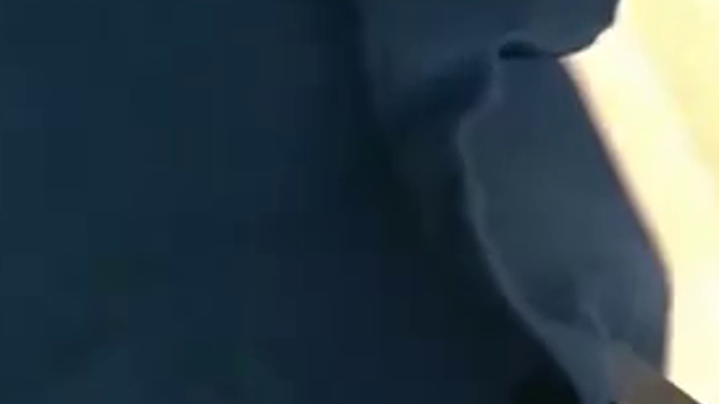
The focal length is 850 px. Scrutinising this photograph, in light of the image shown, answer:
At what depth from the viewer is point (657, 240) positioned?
21.1 cm

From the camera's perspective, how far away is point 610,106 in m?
0.22

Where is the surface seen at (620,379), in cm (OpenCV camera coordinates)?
(2.8, 1.9, 8.7)

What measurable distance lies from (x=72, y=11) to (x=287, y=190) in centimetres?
5.5

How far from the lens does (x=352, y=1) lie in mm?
182

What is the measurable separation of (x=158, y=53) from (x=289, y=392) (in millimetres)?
73

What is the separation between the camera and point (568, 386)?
0.09 metres

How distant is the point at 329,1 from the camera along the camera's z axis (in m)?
0.19

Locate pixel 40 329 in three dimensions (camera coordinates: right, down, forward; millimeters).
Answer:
(-57, 24, 169)

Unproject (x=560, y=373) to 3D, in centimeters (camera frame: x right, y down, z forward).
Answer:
(2.2, 1.8, 8.9)

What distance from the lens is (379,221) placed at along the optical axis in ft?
0.58

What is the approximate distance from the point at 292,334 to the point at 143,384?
29 mm

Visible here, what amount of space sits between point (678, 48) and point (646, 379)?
164 millimetres

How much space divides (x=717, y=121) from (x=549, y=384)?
0.538 feet

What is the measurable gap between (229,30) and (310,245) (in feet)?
0.16

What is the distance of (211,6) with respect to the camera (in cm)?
18.6

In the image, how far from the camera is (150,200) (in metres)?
0.18

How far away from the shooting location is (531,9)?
6.64 inches
